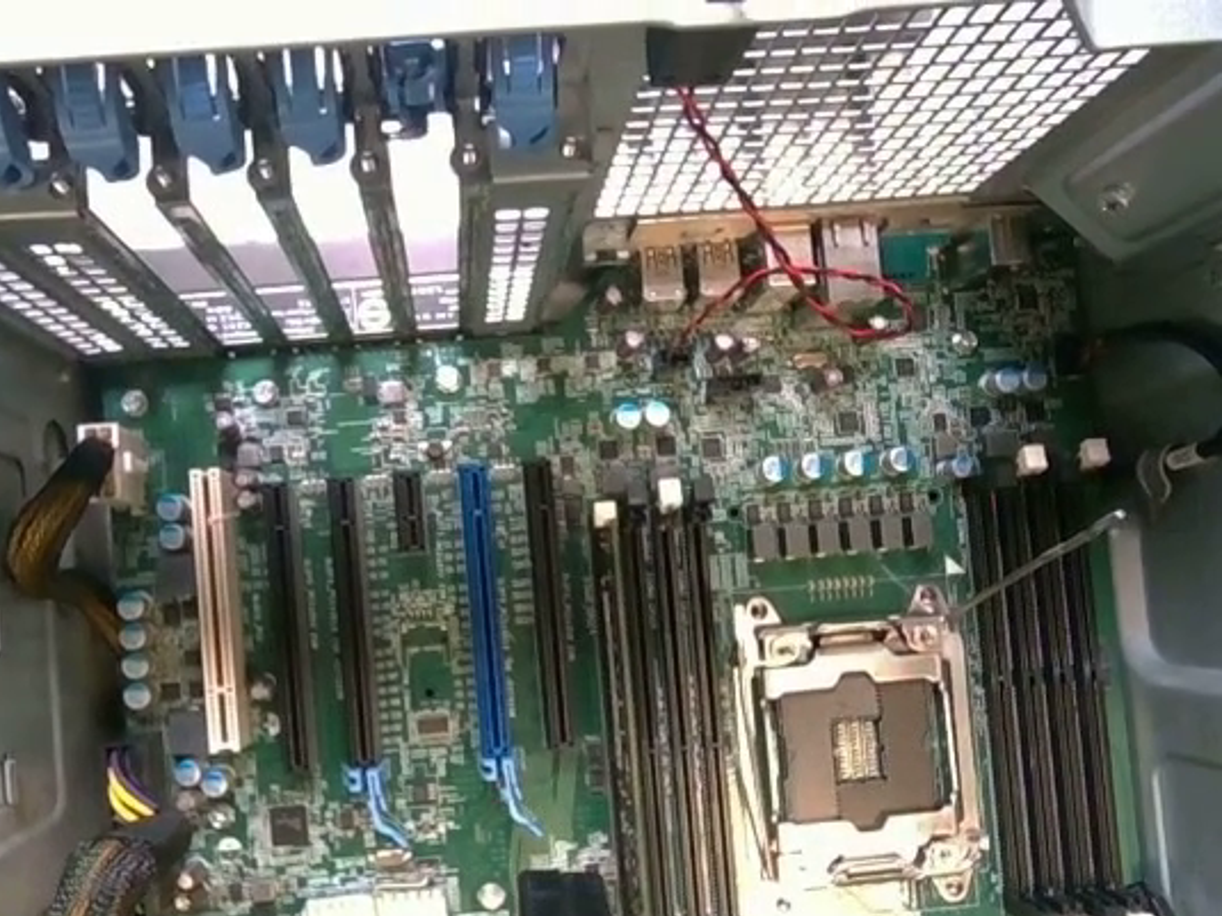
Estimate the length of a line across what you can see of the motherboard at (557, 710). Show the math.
True size: about 30.6 cm
Edge pixels: (133, 754), (1106, 654)
Apparent size = sqrt((1106 - 133)^2 + (754 - 654)^2) = 978 px
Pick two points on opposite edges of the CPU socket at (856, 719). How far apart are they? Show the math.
True size: about 8.1 cm
Edge pixels: (848, 623), (870, 880)
Apparent size = sqrt((870 - 848)^2 + (880 - 623)^2) = 258 px
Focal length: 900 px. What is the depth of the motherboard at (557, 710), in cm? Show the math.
Distance = focal length * true size / apparent size = 900 * 30.6 / 978 = 28.2 cm
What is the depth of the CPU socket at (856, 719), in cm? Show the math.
Distance = focal length * true size / apparent size = 900 * 8.1 / 258 = 28.3 cm
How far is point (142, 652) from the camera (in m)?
0.277
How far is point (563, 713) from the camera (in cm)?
27.8
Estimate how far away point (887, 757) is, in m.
0.286
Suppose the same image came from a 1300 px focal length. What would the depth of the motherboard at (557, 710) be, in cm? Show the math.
Distance = focal length * true size / apparent size = 1300 * 30.6 / 978 = 40.7 cm
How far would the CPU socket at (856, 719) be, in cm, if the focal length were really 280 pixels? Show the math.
Distance = focal length * true size / apparent size = 280 * 8.1 / 258 = 8.8 cm
